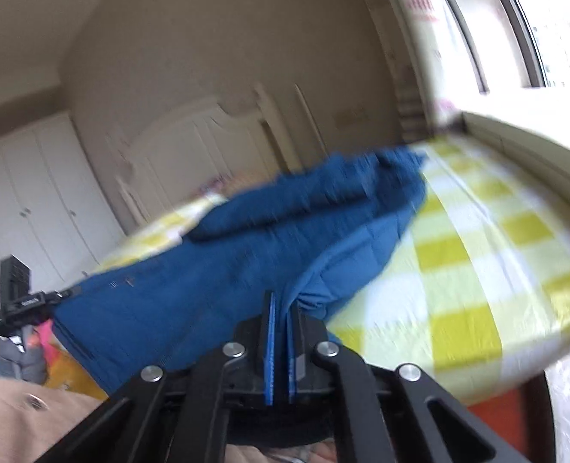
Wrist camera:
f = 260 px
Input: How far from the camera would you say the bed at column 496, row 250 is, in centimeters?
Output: 22.6 centimeters
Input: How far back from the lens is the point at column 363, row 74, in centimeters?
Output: 114.2 centimeters
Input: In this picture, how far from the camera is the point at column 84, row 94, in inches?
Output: 65.3 inches
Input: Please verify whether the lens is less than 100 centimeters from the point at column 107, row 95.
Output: no
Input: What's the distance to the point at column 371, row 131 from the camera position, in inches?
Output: 50.6 inches
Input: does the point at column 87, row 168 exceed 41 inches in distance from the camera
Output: yes
